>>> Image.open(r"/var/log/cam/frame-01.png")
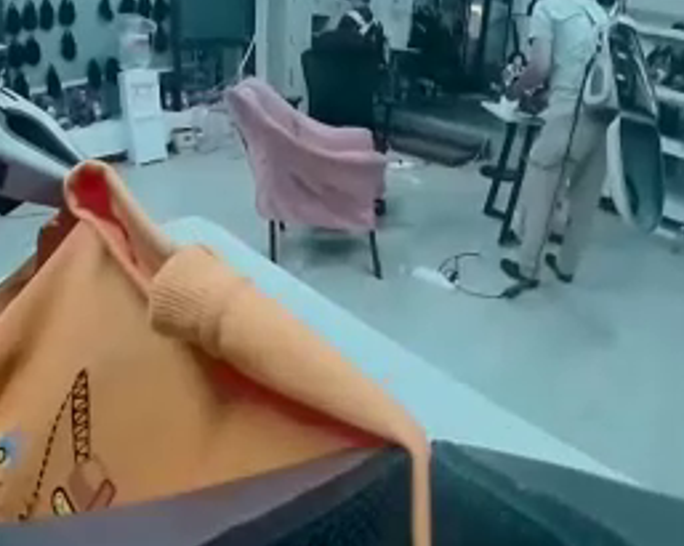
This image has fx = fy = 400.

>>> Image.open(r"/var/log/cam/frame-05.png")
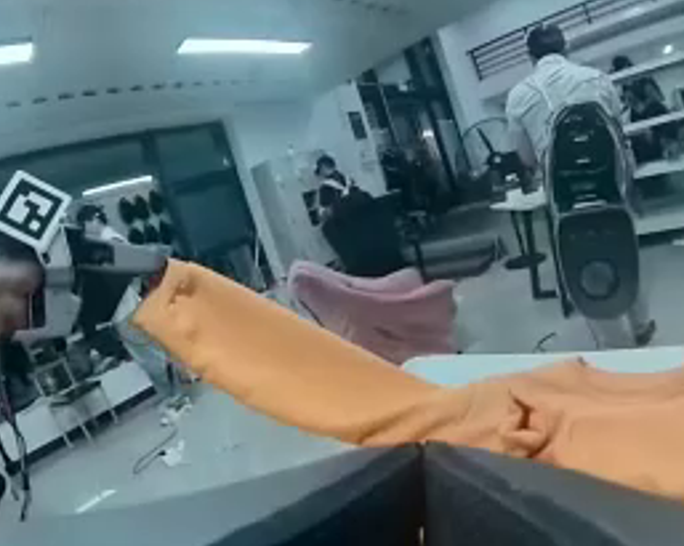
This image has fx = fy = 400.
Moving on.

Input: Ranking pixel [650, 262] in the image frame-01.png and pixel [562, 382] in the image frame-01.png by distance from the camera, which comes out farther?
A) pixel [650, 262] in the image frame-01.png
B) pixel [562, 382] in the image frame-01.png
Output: A
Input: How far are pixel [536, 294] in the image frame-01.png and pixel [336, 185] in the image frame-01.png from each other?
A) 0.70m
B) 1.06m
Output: B
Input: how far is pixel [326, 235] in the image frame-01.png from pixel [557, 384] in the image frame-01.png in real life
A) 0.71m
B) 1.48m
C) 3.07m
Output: B
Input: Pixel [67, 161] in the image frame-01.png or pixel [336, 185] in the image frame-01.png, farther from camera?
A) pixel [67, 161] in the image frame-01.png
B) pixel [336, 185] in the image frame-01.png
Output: B
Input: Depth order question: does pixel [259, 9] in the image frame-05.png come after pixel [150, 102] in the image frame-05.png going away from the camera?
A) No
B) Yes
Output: A
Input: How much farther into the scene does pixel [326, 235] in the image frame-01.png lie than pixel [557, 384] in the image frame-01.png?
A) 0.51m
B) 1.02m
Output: B
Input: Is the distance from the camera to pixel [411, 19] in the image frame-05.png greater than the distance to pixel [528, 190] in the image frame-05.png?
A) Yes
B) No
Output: A
